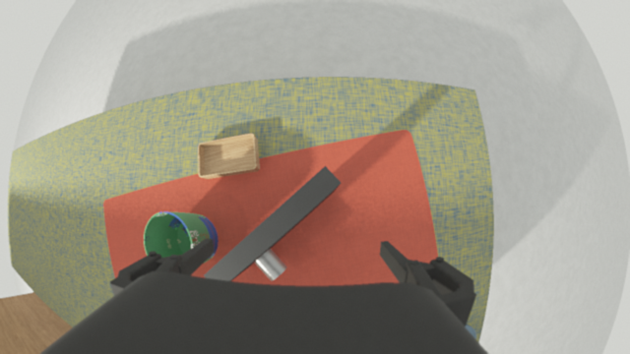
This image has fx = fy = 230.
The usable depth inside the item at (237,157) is 17 mm.
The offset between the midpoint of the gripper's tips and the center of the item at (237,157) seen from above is 151 mm.
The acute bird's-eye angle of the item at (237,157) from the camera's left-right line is 8°.
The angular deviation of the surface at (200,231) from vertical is 2°.
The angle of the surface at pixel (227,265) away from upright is 90°.
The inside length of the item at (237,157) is 85 mm.
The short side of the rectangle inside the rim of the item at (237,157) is 47 mm.
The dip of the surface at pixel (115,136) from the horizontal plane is 0°.
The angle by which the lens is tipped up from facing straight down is 8°.
